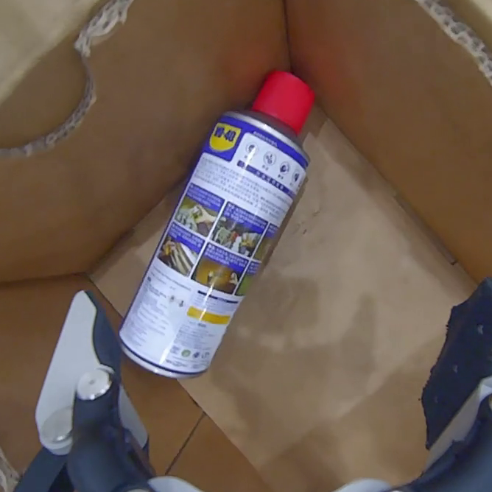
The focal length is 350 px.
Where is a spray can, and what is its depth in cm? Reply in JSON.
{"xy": [244, 184], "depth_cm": 19.6}
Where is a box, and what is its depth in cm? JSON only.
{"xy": [462, 155], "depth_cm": 14.1}
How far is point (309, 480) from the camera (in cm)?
27.9
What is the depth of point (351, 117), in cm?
21.0
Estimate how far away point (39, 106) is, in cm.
12.6
